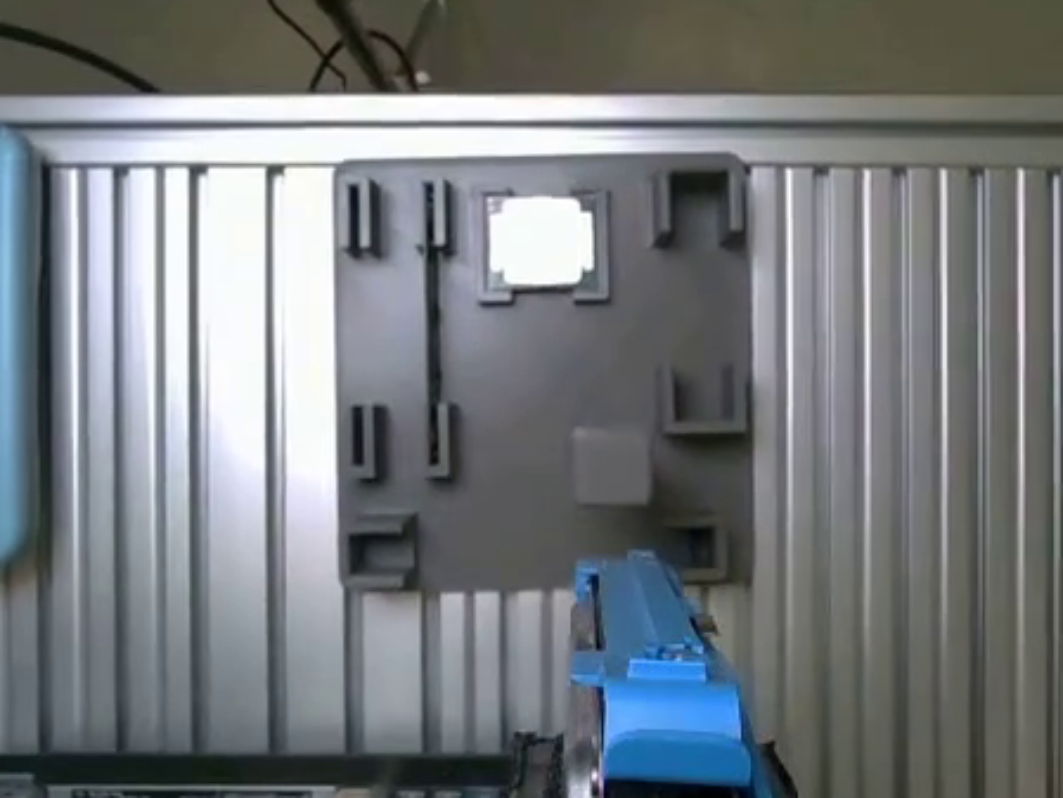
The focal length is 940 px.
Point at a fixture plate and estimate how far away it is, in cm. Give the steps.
Pixel: (526, 481)
Opposite edges: (539, 160), (548, 588)
Apparent span = √((548 − 539)² + (588 − 160)²) = 428 px
Real span ≈ 21.5 cm
Distance from the camera = focal length × real span / apparent span = 940 × 21.5 / 428 = 47.2 cm
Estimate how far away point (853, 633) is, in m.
0.478
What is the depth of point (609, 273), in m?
0.465
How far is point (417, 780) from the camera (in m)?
0.456
